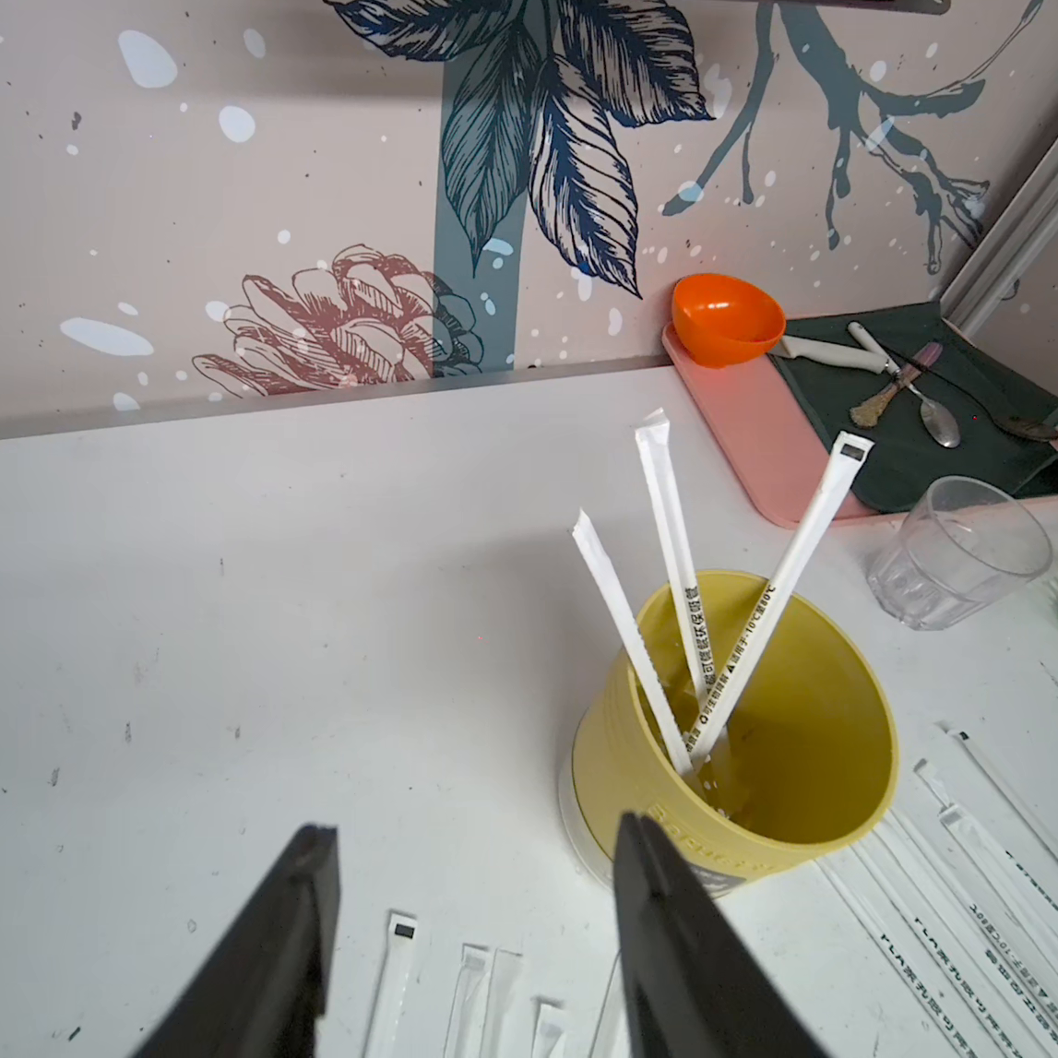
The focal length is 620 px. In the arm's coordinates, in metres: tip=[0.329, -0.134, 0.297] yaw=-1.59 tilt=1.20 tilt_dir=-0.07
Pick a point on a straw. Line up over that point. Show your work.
Straw: pixel (615, 606)
Where the gripper would land: (412, 1012)
Error right in the picture ~ 0.068 m
Error up in the picture ~ 0.109 m
Picture right, in the arm's axes = (cos(yaw), sin(yaw)) = (cos(-1.59), sin(-1.59)) = (-0.019, -1.000)
Picture up, in the arm's axes = (-sin(yaw), cos(yaw)) = (1.000, -0.019)
Move = error right * picture right + error up * picture up = 0.068 * (-0.019, -1.000) + 0.109 * (1.000, -0.019) = (0.108, -0.070) m
New position = tip + move = (0.329, -0.134) + (0.108, -0.070) = (0.437, -0.204) m
Distance to move = sqrt(0.108**2 + (-0.070)**2) = 0.129 m
Lined up already (within 0.02 m)? 0.129 >= 0.02, so no
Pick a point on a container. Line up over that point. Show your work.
Container: pixel (813, 725)
Where the gripper would land: (412, 1012)
Error right in the picture ~ 0.187 m
Error up in the picture ~ 0.098 m
Picture right, in the arm's axes = (cos(yaw), sin(yaw)) = (cos(-1.59), sin(-1.59)) = (-0.019, -1.000)
Picture up, in the arm's axes = (-sin(yaw), cos(yaw)) = (1.000, -0.019)
Move = error right * picture right + error up * picture up = 0.187 * (-0.019, -1.000) + 0.098 * (1.000, -0.019) = (0.094, -0.189) m
New position = tip + move = (0.329, -0.134) + (0.094, -0.189) = (0.423, -0.323) m
Distance to move = sqrt(0.094**2 + (-0.189)**2) = 0.211 m
Lined up already (within 0.02 m)? 0.211 >= 0.02, so no
